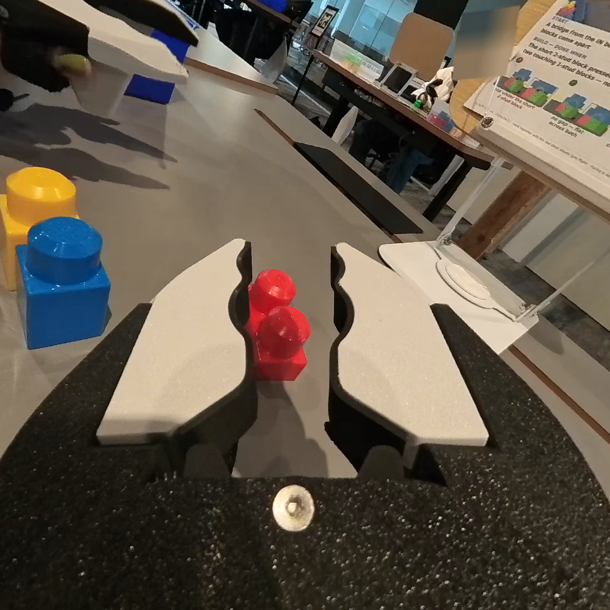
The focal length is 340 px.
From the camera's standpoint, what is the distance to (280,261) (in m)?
0.301

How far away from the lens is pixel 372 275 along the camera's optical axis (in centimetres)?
10.4

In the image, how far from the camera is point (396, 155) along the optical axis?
209.4 centimetres

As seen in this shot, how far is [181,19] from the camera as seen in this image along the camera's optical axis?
21.5cm

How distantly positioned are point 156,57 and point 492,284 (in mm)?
473

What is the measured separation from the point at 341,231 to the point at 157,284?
0.241 m

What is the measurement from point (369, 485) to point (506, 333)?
407mm

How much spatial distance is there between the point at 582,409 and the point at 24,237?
475 mm

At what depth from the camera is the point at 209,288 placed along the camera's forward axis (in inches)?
3.82

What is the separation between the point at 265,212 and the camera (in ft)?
1.154

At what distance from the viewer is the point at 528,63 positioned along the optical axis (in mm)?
359

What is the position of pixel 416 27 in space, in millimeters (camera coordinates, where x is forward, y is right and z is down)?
(1711, 589, -1490)

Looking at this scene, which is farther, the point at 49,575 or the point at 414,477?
the point at 414,477

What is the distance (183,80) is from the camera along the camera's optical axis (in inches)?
7.90

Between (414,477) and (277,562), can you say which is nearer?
(277,562)

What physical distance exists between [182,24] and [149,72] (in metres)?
0.065

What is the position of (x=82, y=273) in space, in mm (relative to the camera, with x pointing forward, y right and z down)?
(146, -98, -15)

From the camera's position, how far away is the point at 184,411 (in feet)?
0.220

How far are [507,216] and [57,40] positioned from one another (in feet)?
8.349

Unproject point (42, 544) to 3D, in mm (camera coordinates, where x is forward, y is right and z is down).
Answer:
(50, -37, 33)
